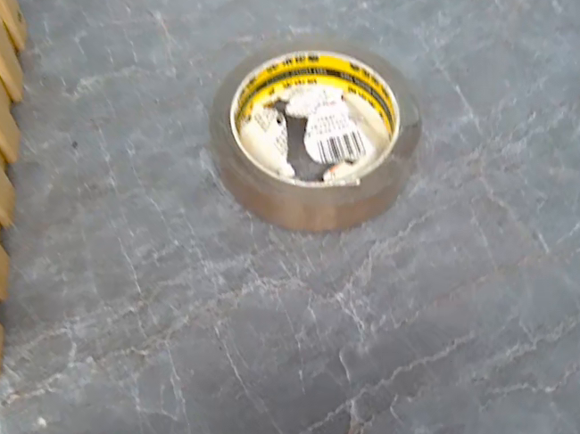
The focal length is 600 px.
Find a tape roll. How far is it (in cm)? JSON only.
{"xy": [313, 110], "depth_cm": 29.6}
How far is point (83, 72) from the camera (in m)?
0.337
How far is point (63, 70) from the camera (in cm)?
33.9
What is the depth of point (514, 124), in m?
0.306
